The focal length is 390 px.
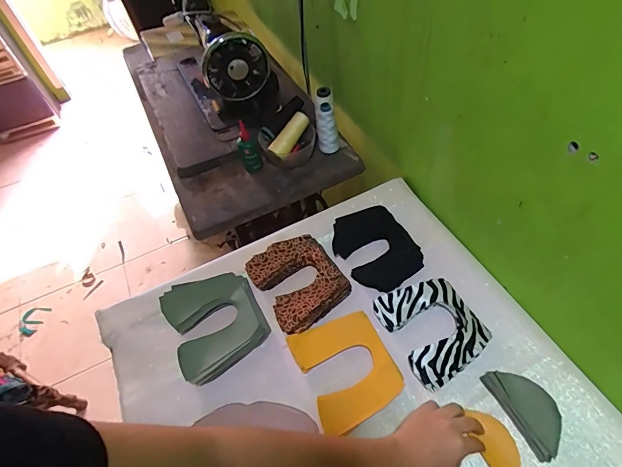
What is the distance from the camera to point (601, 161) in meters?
0.388

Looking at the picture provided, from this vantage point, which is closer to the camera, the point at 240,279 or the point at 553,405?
the point at 553,405

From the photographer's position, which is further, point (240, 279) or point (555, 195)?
point (240, 279)

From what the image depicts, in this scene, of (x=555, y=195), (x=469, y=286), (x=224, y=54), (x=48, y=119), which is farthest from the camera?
(x=48, y=119)

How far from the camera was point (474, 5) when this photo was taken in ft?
1.538

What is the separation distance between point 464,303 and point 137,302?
54.9 centimetres

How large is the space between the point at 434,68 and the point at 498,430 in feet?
1.709

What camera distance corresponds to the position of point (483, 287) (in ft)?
2.155

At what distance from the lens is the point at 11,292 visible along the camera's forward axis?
177.4 cm

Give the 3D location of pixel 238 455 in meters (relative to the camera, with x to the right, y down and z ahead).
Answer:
(-0.067, 0.205, 0.368)

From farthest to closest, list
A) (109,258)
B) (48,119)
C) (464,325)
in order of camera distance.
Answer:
1. (48,119)
2. (109,258)
3. (464,325)

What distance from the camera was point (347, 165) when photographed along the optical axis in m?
0.859

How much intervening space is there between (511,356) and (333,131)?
1.825 feet

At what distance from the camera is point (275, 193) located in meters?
0.822

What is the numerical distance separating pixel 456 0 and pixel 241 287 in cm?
52.2

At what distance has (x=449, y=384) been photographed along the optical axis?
1.816 ft

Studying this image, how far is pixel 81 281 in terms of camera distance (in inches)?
66.84

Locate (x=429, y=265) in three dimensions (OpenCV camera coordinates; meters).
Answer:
(0.209, 0.056, 0.680)

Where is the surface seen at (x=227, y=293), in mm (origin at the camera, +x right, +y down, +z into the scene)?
(-135, 99, 654)

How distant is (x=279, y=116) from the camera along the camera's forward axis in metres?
0.898

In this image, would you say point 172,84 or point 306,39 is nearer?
point 306,39

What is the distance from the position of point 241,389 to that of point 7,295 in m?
1.670

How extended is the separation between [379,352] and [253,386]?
0.628 ft
